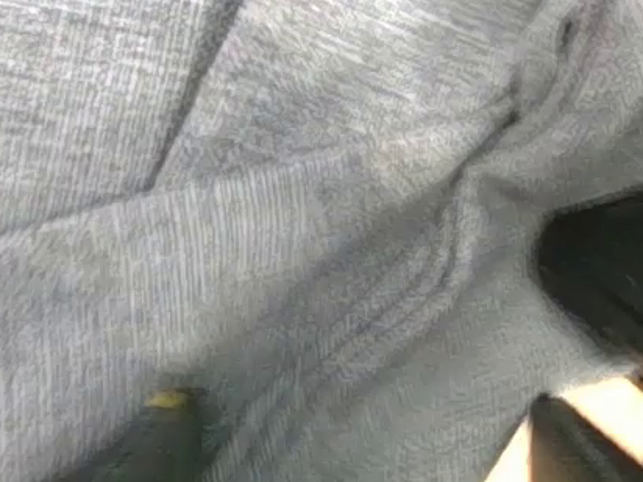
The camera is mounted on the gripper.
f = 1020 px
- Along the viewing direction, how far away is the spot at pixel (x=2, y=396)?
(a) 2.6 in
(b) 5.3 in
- (b) 5.3 in
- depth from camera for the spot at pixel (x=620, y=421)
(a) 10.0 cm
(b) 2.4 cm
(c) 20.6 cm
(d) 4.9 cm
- (c) 20.6 cm
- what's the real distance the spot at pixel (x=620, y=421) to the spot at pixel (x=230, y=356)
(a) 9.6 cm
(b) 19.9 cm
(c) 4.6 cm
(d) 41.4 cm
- (a) 9.6 cm
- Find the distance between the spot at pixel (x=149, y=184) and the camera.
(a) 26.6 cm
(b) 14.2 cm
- (b) 14.2 cm
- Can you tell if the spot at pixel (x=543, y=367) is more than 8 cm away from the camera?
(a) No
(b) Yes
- (b) Yes
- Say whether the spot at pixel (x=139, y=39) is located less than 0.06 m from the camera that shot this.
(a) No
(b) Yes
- (a) No
